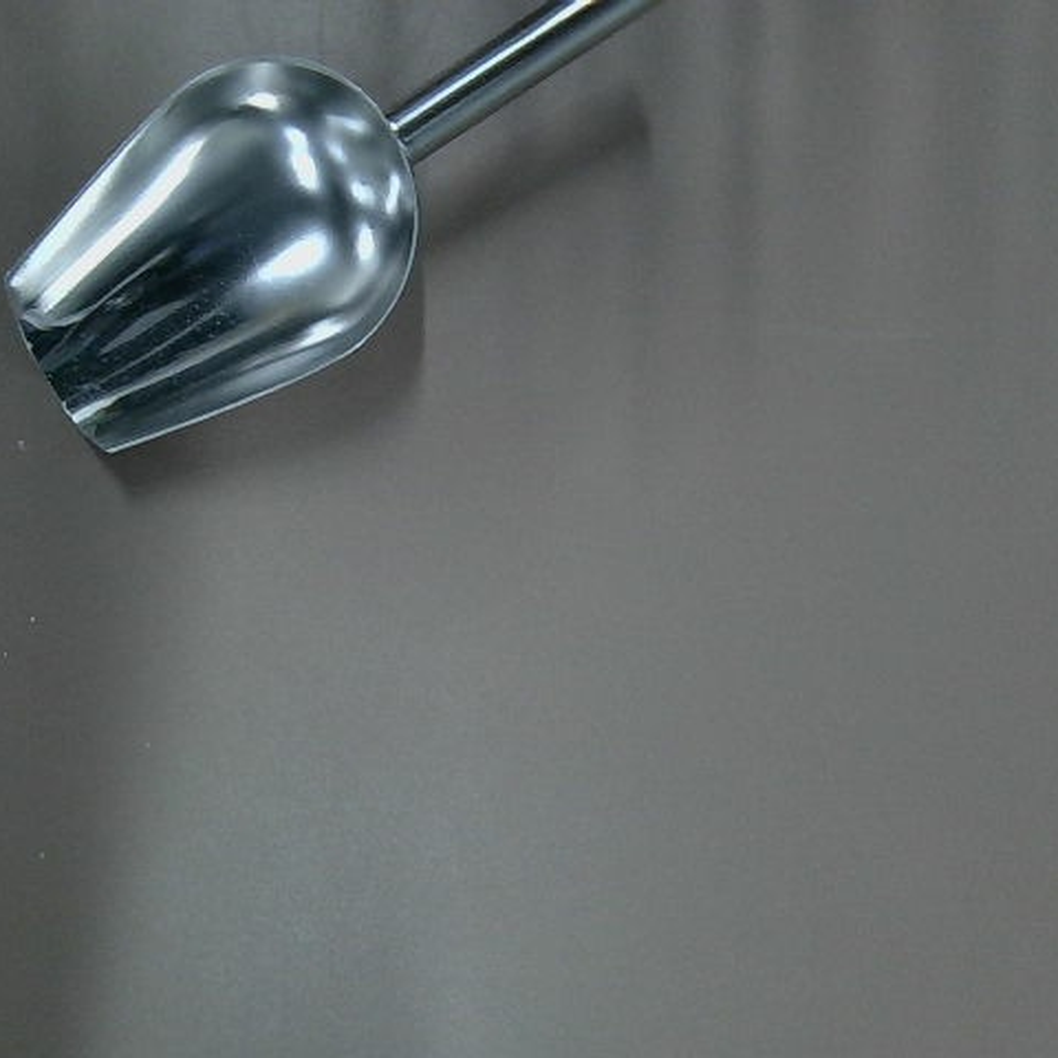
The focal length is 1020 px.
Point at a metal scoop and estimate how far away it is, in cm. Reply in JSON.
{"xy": [234, 252], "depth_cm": 33.1}
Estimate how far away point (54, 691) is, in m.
0.373
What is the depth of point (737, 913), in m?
0.375
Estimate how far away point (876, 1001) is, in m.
0.377
